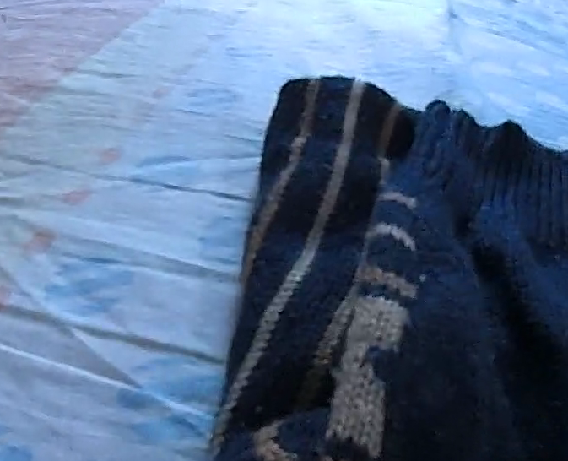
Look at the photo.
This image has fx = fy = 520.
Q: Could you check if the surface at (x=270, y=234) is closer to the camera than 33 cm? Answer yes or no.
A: Yes
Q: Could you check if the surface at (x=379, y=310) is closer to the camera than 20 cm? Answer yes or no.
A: Yes
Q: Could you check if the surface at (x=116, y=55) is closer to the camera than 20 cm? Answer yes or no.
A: No
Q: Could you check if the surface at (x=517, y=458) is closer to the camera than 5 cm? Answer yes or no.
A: No
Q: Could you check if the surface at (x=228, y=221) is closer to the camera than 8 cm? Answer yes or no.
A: No
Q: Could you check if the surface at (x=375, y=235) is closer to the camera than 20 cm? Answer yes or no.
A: Yes
